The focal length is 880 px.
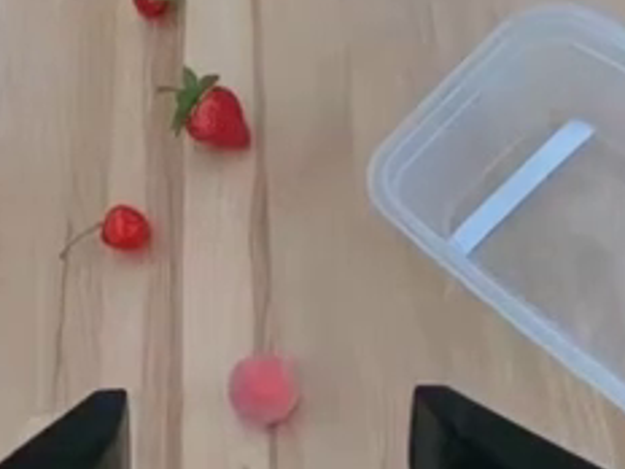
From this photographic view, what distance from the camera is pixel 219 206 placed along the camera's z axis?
18.24 inches

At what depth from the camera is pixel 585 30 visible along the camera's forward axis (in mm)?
400

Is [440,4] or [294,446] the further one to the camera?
[440,4]

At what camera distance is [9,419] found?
0.444 m

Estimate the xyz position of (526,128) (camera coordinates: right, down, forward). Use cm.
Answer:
(9.8, -4.9, 43.1)

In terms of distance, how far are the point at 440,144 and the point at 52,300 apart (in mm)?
223

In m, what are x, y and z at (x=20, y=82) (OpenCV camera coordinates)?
(-0.188, -0.098, 0.545)

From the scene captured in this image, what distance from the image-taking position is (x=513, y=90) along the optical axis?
16.39 inches

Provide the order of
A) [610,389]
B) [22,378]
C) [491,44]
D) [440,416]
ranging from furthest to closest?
1. [22,378]
2. [491,44]
3. [610,389]
4. [440,416]

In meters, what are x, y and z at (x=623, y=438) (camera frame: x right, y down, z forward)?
(0.122, 0.082, 0.365)

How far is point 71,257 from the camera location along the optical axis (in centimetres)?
47.6

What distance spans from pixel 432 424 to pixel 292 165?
369 millimetres

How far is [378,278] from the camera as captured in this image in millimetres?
421

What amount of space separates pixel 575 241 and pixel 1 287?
0.995 ft

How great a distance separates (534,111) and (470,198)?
51 millimetres

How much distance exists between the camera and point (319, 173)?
1.491ft

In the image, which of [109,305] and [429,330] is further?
[109,305]

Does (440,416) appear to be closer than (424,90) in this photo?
Yes

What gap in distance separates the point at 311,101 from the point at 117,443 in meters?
0.398

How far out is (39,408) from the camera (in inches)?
17.41

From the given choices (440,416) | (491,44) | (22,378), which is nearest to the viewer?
(440,416)

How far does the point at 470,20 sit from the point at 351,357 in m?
0.186

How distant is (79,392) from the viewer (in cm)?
44.0
